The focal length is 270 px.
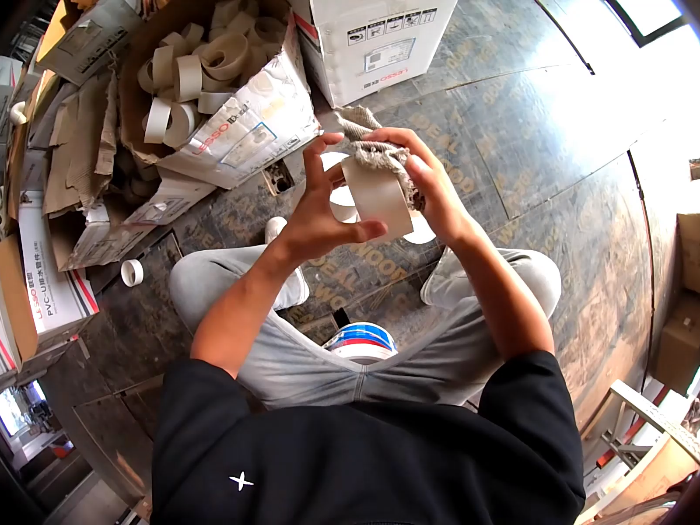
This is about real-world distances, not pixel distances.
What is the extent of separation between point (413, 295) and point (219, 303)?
634mm

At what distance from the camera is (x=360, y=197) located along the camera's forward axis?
0.259m

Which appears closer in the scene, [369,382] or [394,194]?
[394,194]

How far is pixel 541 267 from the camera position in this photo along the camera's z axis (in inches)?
13.24

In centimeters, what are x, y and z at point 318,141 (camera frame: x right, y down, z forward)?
(-3.6, -13.8, 28.3)

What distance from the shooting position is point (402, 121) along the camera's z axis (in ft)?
2.460

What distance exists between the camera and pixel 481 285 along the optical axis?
30.2cm

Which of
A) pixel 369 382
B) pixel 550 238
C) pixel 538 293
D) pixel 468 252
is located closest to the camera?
pixel 468 252

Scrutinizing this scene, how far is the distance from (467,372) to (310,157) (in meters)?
0.406

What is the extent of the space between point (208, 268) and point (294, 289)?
35.0 cm

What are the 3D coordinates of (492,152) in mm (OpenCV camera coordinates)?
(474, -362, 743)

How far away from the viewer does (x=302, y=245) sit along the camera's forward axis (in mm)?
281

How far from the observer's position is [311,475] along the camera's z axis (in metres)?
0.187

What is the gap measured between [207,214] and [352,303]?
564mm

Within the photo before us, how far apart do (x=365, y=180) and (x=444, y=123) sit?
675mm

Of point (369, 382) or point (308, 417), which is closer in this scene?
point (308, 417)

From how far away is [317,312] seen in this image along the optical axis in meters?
0.850

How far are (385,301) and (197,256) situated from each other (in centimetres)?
58.7

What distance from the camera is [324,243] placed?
10.75 inches

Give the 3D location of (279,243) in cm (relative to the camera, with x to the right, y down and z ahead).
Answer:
(-8.1, -2.2, 29.9)

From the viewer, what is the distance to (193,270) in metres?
0.354

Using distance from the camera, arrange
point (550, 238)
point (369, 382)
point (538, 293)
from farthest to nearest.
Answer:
point (550, 238) > point (369, 382) > point (538, 293)
